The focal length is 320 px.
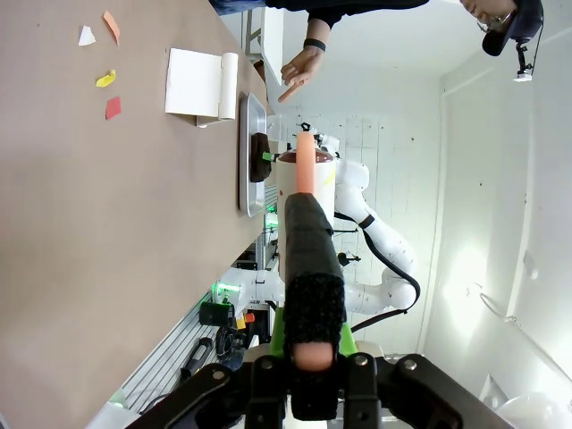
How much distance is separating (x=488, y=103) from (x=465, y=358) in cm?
247.0

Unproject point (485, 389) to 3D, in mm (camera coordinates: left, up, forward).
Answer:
(-1676, -1427, 2092)

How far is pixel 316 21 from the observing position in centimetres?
74.0

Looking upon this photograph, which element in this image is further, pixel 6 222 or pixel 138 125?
pixel 138 125

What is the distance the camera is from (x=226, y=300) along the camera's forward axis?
112.5cm

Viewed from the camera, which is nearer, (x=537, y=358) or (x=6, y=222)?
(x=6, y=222)

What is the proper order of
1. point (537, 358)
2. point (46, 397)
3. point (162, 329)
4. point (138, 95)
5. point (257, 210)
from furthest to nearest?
point (537, 358), point (257, 210), point (162, 329), point (138, 95), point (46, 397)

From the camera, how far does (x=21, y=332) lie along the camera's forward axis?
184mm

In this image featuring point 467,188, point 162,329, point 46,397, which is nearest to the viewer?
point 46,397

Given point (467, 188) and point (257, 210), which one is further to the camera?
point (467, 188)

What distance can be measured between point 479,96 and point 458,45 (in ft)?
1.860

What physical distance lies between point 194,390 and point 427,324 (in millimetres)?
4629

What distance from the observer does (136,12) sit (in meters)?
0.314

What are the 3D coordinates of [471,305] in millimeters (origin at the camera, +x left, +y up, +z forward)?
(-1805, -837, 2730)

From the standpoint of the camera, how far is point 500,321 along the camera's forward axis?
2.118 metres

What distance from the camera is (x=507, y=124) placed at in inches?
86.24

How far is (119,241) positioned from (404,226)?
410.6cm

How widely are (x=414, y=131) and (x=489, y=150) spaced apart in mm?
1448

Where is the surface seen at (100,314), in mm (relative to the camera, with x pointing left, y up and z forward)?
(199, -102, 300)

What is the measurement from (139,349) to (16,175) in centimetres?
28.4

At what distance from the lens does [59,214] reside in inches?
9.46

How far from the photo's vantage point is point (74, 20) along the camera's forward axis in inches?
8.47

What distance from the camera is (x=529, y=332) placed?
1.693 m
